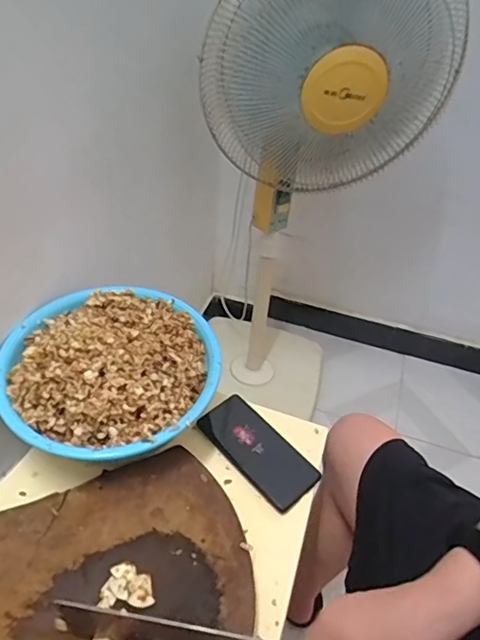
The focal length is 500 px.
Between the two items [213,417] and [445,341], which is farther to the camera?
[445,341]

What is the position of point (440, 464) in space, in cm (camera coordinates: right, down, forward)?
(46.9, 33.7, 119.1)

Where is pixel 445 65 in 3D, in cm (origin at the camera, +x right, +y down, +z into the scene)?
(29.7, -36.8, 72.0)

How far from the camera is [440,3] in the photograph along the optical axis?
0.614 metres

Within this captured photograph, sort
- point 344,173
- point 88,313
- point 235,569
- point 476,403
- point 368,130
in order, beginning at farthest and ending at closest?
point 476,403, point 344,173, point 368,130, point 88,313, point 235,569

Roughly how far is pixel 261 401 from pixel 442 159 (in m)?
0.687

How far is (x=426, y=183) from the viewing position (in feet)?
2.988

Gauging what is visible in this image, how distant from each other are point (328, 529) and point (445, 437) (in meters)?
0.650

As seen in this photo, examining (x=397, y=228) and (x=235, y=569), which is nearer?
(x=235, y=569)

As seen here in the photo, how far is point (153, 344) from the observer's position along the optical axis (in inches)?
23.92

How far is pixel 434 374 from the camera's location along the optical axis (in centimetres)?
137.0

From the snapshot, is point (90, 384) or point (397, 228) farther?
point (397, 228)

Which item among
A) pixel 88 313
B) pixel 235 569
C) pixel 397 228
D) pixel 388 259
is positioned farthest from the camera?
pixel 388 259

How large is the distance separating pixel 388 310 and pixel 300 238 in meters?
0.322

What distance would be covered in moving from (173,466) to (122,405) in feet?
0.334

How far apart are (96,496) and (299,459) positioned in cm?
24.9

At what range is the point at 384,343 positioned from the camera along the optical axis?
1.402 meters

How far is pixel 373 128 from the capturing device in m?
0.774

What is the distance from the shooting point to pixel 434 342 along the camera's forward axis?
1.344 metres

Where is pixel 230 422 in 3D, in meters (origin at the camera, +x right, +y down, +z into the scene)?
(-0.013, 0.134, 0.662)

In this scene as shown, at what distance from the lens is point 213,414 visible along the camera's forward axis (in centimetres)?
66.3

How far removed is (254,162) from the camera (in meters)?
0.826

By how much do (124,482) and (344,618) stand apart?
0.284 meters
